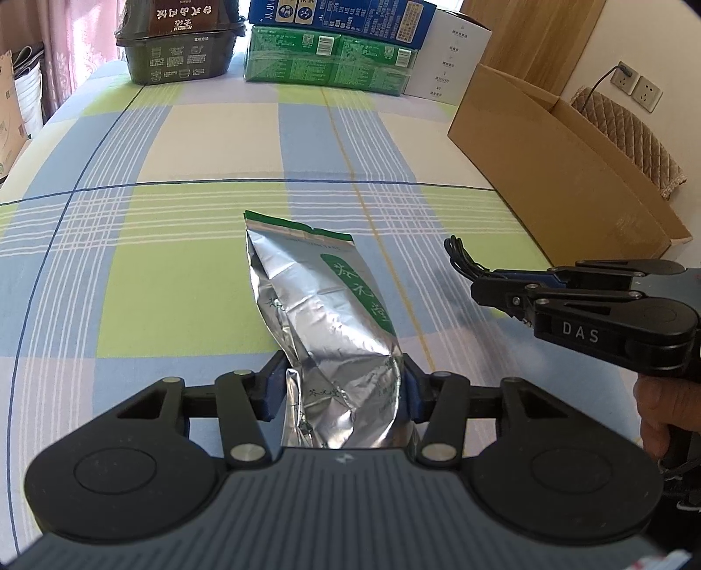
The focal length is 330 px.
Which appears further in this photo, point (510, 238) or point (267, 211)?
point (510, 238)

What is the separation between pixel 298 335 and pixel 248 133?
288 millimetres

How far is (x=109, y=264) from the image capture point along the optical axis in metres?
0.198

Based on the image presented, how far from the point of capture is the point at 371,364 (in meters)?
0.128

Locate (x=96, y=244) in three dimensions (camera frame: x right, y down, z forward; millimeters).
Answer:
(-196, -29, 204)

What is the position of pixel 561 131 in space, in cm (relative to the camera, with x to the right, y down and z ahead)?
(22.9, -15.8, 26.2)

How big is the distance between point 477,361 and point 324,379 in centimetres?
14.0

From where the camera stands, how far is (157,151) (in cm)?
28.3

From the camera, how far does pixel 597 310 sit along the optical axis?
0.393 feet

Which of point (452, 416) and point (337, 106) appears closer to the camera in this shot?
point (452, 416)

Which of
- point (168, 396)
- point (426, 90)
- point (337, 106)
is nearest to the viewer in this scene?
point (168, 396)

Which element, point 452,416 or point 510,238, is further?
point 510,238

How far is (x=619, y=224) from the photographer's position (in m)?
0.224

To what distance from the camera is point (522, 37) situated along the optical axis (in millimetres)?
587

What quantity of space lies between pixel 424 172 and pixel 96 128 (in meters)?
0.416

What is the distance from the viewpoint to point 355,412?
12.2 centimetres

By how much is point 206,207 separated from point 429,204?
0.708 ft

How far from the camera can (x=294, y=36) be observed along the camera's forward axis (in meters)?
0.373

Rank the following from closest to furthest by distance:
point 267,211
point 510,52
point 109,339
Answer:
point 109,339
point 267,211
point 510,52

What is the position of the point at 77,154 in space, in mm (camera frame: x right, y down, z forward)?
(-300, -143, 256)

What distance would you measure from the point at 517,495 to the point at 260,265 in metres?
0.136

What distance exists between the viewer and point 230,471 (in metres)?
0.056

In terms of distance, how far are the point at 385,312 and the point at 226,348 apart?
0.101 meters
